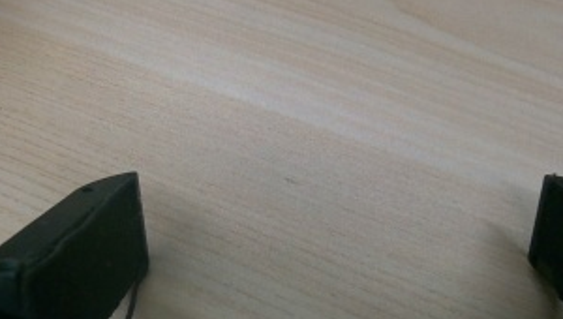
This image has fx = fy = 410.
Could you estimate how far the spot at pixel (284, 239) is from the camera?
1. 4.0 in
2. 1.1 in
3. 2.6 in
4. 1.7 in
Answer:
1
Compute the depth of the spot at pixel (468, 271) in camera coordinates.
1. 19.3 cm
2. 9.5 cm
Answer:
2
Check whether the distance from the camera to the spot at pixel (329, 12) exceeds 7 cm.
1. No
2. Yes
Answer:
2
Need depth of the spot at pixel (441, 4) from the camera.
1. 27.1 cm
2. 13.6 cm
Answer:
2
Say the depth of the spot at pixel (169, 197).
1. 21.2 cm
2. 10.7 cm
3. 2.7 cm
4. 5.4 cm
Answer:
2
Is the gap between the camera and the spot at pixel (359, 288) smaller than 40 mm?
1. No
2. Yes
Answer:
1
